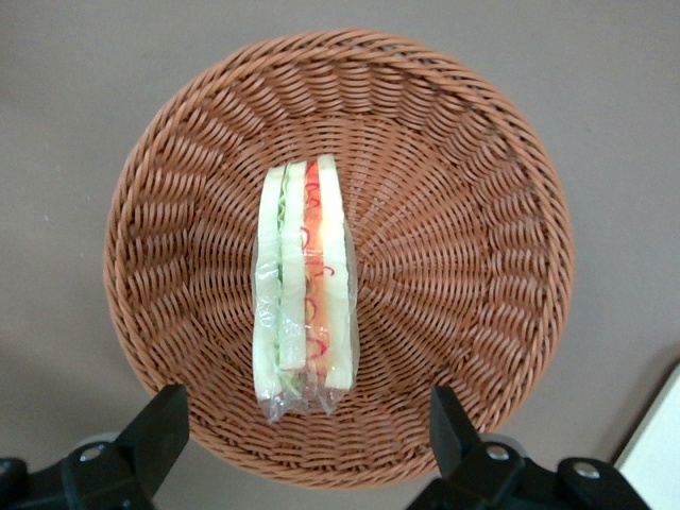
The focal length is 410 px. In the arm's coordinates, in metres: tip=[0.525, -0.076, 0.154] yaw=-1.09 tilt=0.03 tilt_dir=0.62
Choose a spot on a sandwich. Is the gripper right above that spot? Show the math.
Sandwich: at (302, 282)
Going straight down, the gripper lands at: (316, 366)
Offset right in the image ≈ -0.008 m
Offset up in the image ≈ 0.037 m
Image right, in the arm's axes = (cos(yaw), sin(yaw)) = (cos(-1.09), sin(-1.09)) = (0.462, -0.887)
Image up, in the arm's axes = (-sin(yaw), cos(yaw)) = (0.887, 0.462)
Move = offset right × image right + offset up × image up = -0.008 × (0.462, -0.887) + 0.037 × (0.887, 0.462) = (0.029, 0.024) m
Target = tip + move = (0.525, -0.076) + (0.029, 0.024) = (0.554, -0.052) m
Length of the move = √(0.029² + 0.024²) = 0.038 m
Lined up (within 0.02 m)? 0.038 ≥ 0.02, so no
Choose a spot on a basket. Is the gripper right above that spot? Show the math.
Basket: at (456, 266)
Going straight down, the gripper lands at: (316, 366)
Offset right in the image ≈ 0.094 m
Offset up in the image ≈ 0.029 m
Image right, in the arm's axes = (cos(yaw), sin(yaw)) = (cos(-1.09), sin(-1.09)) = (0.462, -0.887)
Image up, in the arm's axes = (-sin(yaw), cos(yaw)) = (0.887, 0.462)
Move = offset right × image right + offset up × image up = 0.094 × (0.462, -0.887) + 0.029 × (0.887, 0.462) = (0.069, -0.070) m
Target = tip + move = (0.525, -0.076) + (0.069, -0.070) = (0.594, -0.146) m
Length of the move = √(0.069² + (-0.070)²) = 0.098 m
Lined up (within 0.02 m)? 0.098 ≥ 0.02, so no
